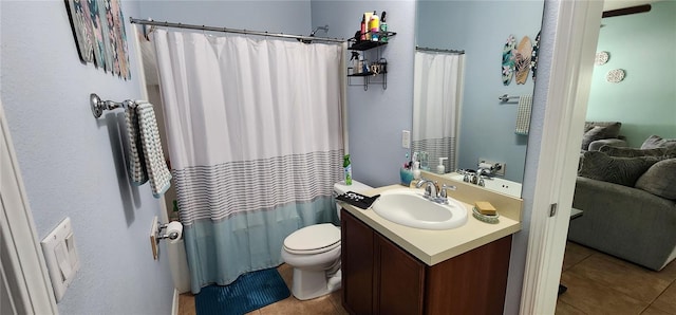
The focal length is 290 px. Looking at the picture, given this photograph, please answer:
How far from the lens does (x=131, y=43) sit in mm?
1597

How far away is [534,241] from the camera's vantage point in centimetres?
121

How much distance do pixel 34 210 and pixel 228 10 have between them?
2.45 m

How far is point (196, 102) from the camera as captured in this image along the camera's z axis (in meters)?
1.91

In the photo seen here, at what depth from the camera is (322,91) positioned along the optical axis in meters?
2.33

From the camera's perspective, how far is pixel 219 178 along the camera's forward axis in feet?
6.70

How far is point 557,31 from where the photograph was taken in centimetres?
104

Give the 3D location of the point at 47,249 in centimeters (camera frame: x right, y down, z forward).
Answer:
(-47, 15, 46)

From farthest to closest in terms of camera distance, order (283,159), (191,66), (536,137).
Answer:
1. (283,159)
2. (191,66)
3. (536,137)

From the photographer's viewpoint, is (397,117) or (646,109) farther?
(646,109)

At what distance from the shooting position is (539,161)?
3.77ft

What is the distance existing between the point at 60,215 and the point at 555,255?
1644 millimetres

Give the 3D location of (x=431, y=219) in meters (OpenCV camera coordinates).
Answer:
(0.49, 0.32, 1.48)

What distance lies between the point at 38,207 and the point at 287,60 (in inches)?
73.9

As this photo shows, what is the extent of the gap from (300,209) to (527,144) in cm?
175

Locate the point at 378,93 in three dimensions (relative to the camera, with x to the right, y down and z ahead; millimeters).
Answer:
(292, -459, 2049)

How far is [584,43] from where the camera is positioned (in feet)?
3.34

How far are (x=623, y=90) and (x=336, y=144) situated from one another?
4.63 m

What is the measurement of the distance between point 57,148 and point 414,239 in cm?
110

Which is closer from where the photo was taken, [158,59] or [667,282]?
[158,59]

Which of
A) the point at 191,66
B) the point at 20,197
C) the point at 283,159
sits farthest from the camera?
the point at 283,159

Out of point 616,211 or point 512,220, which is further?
point 616,211

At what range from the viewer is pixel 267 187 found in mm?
2238
